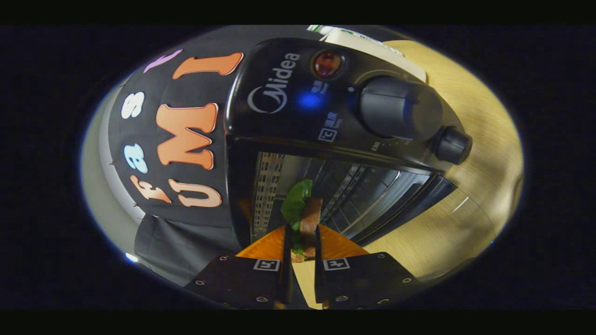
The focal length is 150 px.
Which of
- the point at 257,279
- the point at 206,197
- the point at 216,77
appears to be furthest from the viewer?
the point at 206,197

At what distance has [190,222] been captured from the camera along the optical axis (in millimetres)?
723

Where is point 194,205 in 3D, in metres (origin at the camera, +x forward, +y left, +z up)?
(0.649, 0.573, -0.197)

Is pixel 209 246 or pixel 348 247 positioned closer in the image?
pixel 348 247

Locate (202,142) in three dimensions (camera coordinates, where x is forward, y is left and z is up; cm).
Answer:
(46.4, 36.6, 13.1)

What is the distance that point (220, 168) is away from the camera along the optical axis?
555 millimetres

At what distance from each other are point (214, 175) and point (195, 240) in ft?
1.833

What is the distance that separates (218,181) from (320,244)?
2.019 ft

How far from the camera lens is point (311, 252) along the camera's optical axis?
0.415 ft

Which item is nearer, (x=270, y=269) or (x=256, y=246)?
(x=270, y=269)

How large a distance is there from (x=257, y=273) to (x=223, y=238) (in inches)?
37.21

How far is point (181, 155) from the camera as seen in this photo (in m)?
0.466

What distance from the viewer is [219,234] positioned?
78.4 cm

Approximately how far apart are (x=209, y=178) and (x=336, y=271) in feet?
2.155

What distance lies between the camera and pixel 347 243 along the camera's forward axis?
10.1 cm

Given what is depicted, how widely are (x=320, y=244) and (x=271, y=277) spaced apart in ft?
0.168

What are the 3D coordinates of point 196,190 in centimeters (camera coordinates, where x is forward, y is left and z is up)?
(59.1, 49.8, -9.1)

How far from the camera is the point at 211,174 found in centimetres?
56.1

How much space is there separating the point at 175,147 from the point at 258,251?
1.999ft

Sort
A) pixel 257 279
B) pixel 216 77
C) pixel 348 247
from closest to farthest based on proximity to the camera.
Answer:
pixel 257 279
pixel 348 247
pixel 216 77

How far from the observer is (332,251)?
92 millimetres

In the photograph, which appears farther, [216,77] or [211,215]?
[211,215]

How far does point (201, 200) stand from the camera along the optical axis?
0.637 meters
